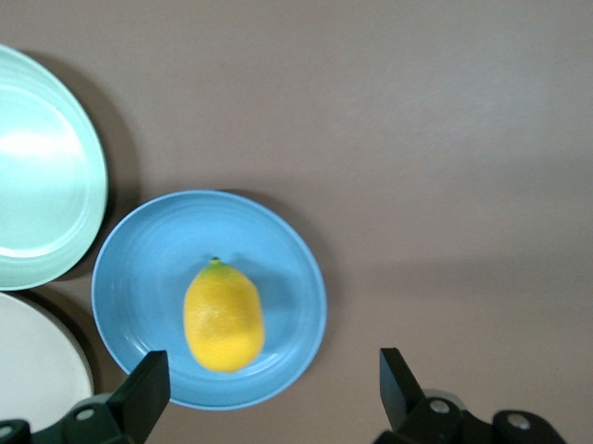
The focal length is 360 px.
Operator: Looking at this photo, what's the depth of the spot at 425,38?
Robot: About 27.6 cm
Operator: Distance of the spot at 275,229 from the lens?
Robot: About 29.0 cm
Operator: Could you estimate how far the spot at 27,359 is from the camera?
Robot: About 33.6 cm
